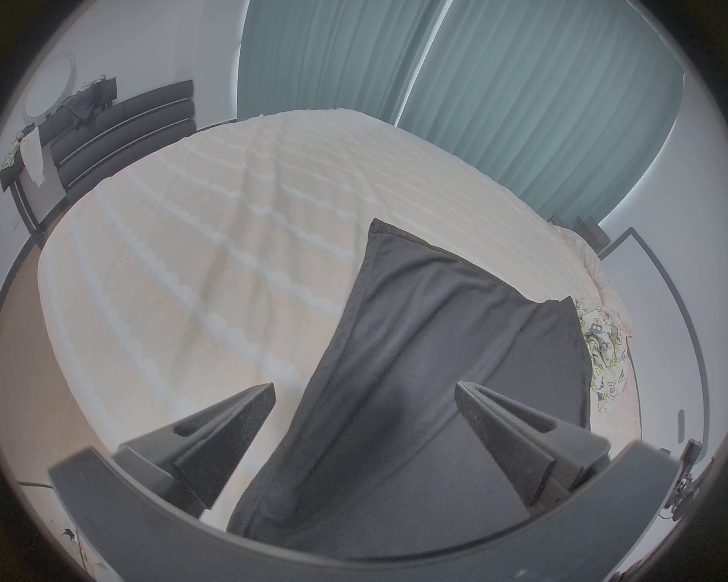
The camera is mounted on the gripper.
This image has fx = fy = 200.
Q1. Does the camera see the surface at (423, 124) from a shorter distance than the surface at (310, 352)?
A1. No

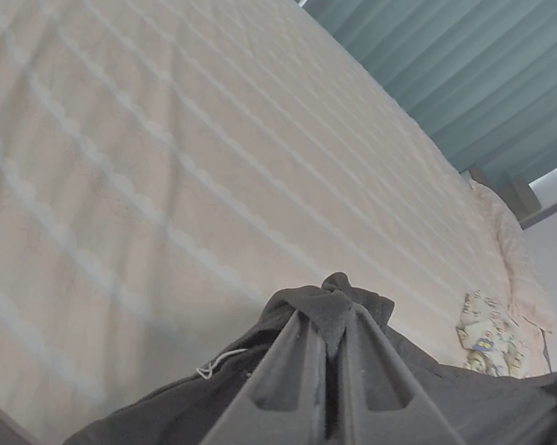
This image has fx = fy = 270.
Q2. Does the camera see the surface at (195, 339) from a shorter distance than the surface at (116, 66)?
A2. Yes

